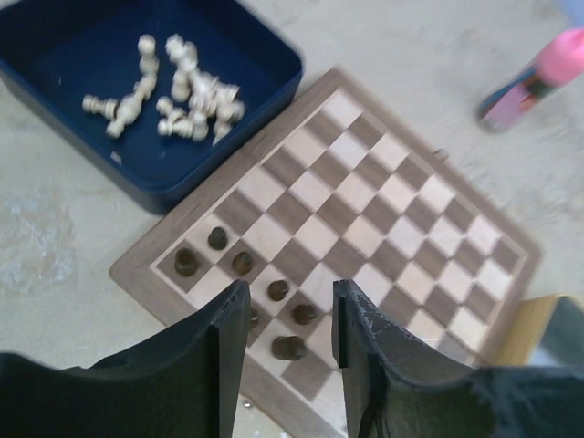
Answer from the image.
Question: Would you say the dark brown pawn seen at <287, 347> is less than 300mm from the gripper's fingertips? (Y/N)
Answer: Y

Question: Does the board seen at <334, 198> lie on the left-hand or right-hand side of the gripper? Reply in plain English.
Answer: The lateral correction needed for the board is to the right.

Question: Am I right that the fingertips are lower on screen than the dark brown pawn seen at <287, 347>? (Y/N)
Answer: N.

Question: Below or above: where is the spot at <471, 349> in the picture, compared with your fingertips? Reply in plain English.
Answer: In the picture, the spot at <471, 349> is below the fingertips.

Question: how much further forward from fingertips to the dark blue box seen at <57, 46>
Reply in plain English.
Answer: Projected onto the approach axis, the distance from the fingertips to the dark blue box comes to 258mm.

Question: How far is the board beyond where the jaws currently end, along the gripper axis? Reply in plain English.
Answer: The forward distance from the fingertips along the gripper's pointing direction to the board is 169mm.

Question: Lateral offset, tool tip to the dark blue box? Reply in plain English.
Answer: The left-right offset of the dark blue box with respect to the end effector is 217mm left.

